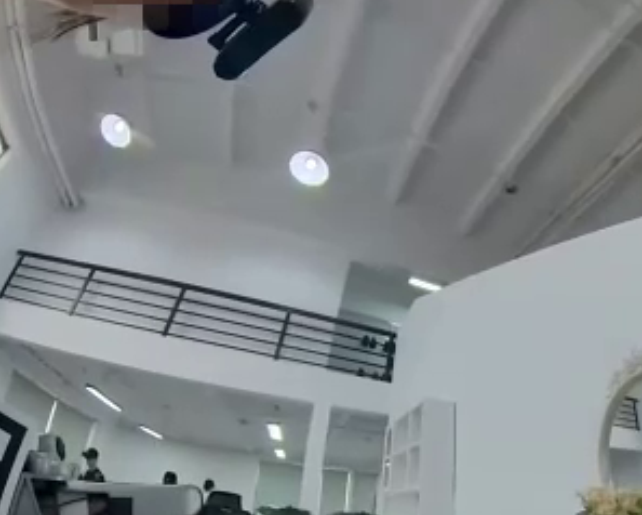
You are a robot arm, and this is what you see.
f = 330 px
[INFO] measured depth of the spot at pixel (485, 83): 4.3 meters.
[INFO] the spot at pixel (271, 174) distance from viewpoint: 6.1 meters.
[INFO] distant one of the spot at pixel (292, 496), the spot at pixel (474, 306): The spot at pixel (292, 496).
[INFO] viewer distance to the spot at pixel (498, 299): 1.9 meters.
